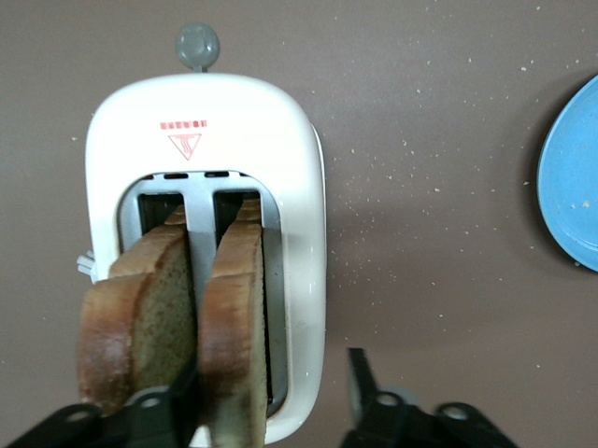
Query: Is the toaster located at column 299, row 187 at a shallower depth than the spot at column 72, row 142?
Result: yes
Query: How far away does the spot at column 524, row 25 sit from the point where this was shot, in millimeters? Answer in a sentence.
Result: From the lens, the spot at column 524, row 25 is about 312 mm away.
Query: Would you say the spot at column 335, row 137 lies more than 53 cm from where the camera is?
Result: no
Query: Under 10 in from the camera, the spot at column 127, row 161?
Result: yes
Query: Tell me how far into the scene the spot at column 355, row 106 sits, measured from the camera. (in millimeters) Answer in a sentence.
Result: From where the picture was taken, the spot at column 355, row 106 is about 330 mm away.
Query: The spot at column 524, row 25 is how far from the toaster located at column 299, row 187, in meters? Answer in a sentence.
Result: Measured in 3D, the distance from the toaster located at column 299, row 187 to the spot at column 524, row 25 is 0.278 m.
